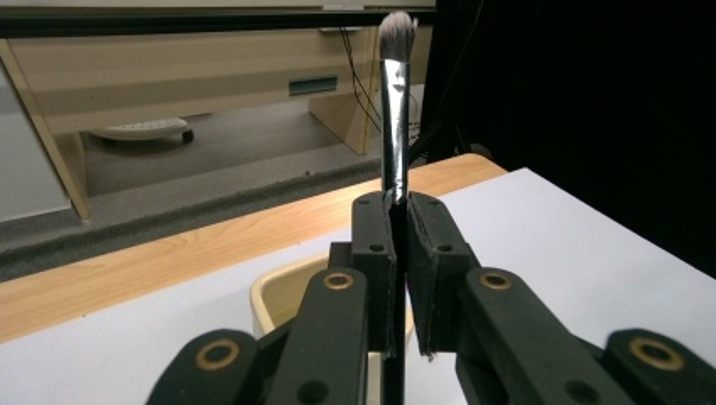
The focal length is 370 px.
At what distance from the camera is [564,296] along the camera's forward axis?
37.5 centimetres

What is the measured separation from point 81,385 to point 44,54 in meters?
1.13

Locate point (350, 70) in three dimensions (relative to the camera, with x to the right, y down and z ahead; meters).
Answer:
(-0.033, -0.551, 1.517)

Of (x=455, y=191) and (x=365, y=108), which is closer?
(x=455, y=191)

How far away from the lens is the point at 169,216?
1330 mm

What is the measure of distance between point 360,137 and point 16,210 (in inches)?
50.74

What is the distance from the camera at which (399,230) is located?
0.10 meters

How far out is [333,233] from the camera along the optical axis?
1.388 feet

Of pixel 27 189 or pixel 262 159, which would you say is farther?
pixel 262 159

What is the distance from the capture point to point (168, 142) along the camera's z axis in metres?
1.75

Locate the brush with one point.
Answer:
(397, 102)

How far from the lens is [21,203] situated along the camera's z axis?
44.67 inches

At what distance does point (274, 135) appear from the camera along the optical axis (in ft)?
6.20

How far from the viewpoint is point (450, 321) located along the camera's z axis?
0.08 meters

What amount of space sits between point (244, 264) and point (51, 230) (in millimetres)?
1257

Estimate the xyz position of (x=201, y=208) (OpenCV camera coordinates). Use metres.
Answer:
(-0.592, 0.021, 1.383)

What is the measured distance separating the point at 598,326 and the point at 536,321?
0.36 m
